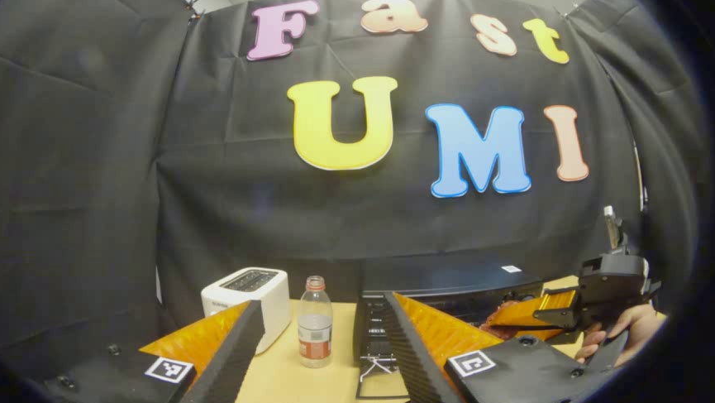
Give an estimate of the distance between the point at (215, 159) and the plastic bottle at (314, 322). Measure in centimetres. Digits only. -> 64.6
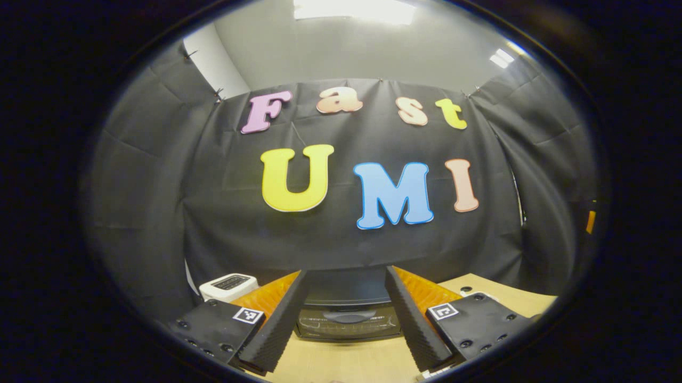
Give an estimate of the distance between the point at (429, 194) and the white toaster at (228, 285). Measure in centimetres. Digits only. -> 88.9
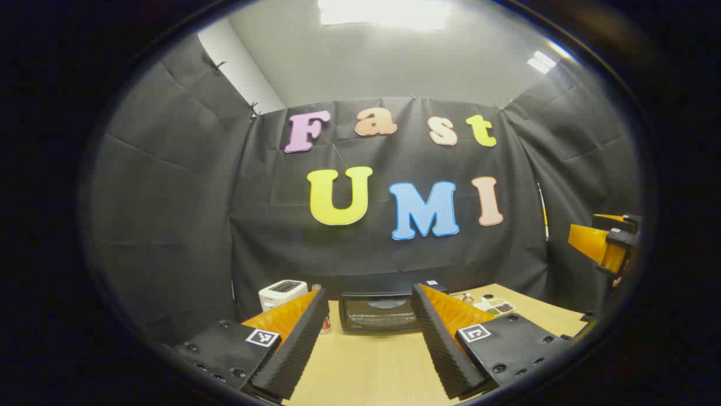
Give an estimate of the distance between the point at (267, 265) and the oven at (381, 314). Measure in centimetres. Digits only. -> 68.2
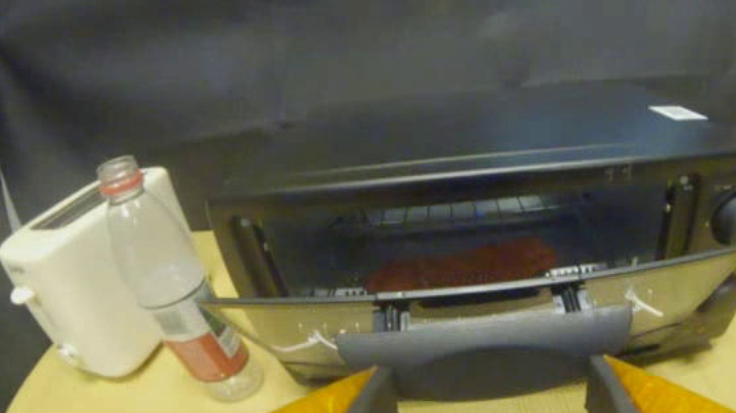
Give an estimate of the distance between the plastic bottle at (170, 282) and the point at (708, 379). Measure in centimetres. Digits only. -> 38.8
